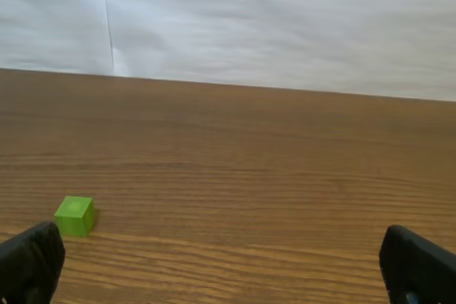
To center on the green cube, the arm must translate left.
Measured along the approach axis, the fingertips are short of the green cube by 6.2 inches.
